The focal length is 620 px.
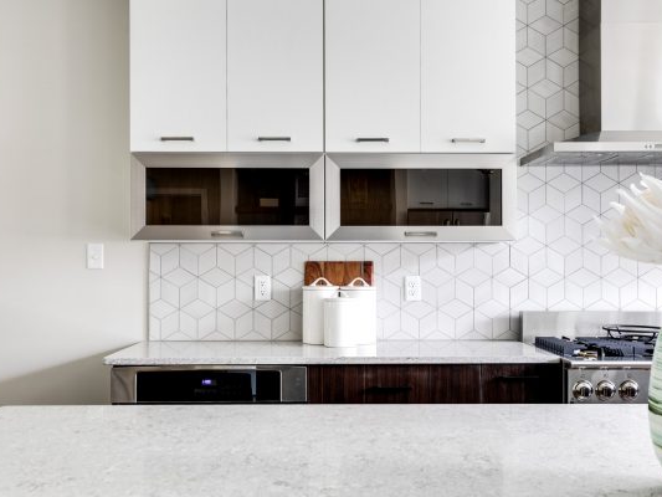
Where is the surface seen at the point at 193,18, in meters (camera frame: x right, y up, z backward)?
(-0.57, 0.96, -2.59)

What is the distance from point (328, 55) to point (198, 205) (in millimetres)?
835

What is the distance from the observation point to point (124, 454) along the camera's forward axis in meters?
1.01

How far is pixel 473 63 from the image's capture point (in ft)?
8.55

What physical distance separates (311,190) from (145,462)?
1.76 metres

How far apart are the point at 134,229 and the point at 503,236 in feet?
5.11

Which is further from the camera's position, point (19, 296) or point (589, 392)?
point (19, 296)

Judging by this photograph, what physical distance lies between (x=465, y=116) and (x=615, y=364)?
1146mm

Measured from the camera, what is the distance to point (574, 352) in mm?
2423

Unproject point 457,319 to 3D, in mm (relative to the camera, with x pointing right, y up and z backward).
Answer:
(610, -343, -2986)

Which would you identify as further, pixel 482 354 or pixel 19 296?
pixel 19 296

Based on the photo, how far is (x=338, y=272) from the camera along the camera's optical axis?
9.75 feet

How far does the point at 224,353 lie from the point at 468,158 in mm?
1297

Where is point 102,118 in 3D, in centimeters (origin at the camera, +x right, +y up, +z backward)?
(-108, 62, -296)

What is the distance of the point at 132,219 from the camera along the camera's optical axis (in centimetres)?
261

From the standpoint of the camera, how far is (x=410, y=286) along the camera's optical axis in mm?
2978

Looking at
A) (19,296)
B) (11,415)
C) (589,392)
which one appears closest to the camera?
(11,415)

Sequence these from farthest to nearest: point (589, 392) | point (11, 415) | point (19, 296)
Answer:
point (19, 296)
point (589, 392)
point (11, 415)

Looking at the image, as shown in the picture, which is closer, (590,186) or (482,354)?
(482,354)

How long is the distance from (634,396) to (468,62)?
4.82 ft

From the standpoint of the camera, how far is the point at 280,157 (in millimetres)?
2617

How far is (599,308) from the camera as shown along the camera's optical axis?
9.75 ft

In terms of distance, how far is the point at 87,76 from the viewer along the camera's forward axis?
2.96 m
